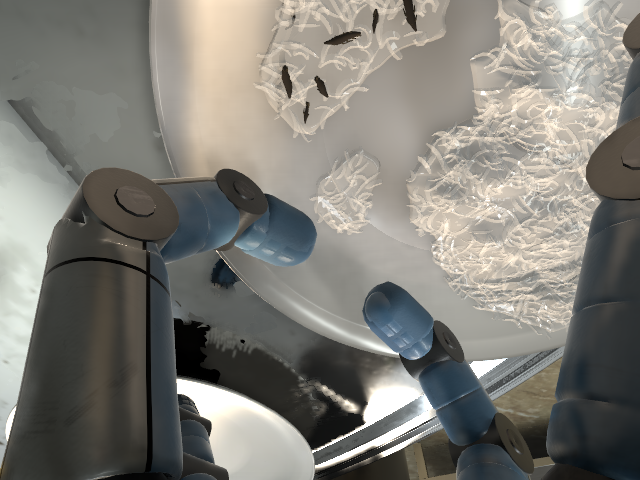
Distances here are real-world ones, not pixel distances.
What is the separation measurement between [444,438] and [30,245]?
1.856 m

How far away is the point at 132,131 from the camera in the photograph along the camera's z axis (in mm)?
149

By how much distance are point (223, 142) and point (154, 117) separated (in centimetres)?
3.4

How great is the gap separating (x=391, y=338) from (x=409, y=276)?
0.057 meters

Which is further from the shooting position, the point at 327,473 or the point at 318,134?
the point at 327,473

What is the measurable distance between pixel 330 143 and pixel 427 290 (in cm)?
8.5

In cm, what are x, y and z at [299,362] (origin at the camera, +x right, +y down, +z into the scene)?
(-1.2, 7.3, 22.8)

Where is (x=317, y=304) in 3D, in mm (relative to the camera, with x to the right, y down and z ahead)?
(-1, 29, 174)

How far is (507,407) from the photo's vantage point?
1.538 metres

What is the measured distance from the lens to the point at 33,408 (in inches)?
1.76

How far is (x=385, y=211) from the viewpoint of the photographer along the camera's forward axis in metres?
0.163

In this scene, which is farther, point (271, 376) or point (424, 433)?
point (424, 433)

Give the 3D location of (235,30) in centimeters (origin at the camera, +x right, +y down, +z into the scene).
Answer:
(-2.6, -6.4, 11.7)

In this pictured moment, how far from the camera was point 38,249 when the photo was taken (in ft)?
0.597

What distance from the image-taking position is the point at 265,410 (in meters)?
0.224

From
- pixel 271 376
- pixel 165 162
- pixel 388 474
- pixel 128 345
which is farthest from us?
pixel 388 474

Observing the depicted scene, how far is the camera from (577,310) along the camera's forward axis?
0.175ft

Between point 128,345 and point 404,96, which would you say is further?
point 404,96

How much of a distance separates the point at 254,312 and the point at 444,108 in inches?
5.32

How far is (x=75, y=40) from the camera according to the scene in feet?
0.432

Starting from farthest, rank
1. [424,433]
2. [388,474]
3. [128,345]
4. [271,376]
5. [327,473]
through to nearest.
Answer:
[388,474] → [327,473] → [424,433] → [271,376] → [128,345]

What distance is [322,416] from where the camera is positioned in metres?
0.259

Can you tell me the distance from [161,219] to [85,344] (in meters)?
0.029
